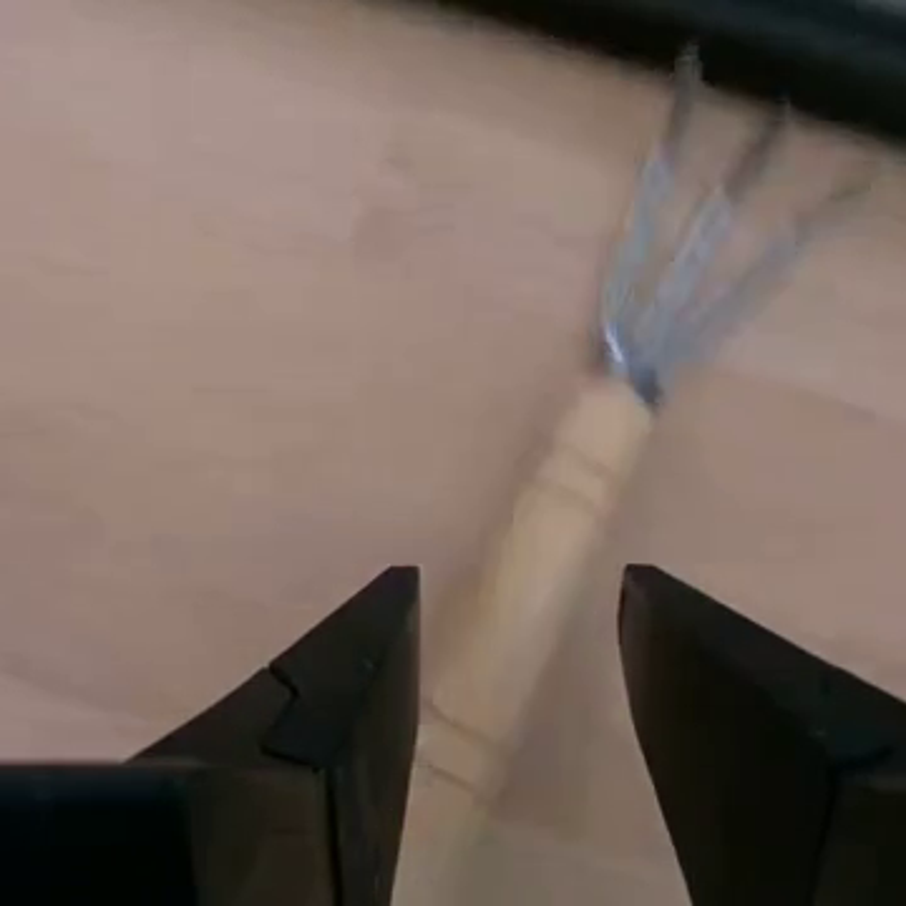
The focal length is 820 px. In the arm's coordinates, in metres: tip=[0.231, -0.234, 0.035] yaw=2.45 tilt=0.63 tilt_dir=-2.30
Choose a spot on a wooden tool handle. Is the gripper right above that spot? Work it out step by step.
Wooden tool handle: pixel (509, 620)
Spot straight below the gripper: (494, 618)
Gap right in the image ≈ 0.003 m
Gap up in the image ≈ 0.000 m
Image right, in the arm's axes = (cos(yaw), sin(yaw)) = (cos(2.45), sin(2.45)) = (-0.770, 0.638)
Image up, in the arm's axes = (-sin(yaw), cos(yaw)) = (-0.638, -0.770)
Move = gap right * image right + gap up * image up = 0.003 * (-0.770, 0.638) + 0.000 * (-0.638, -0.770) = (-0.002, 0.002) m
Goal = tip + move = (0.231, -0.234) + (-0.002, 0.002) = (0.229, -0.232) m
Distance to move = sqrt((-0.002)^2 + 0.002^2) = 0.003 m
Lined up (within 0.02 m)? 0.003 < 0.02, so yes
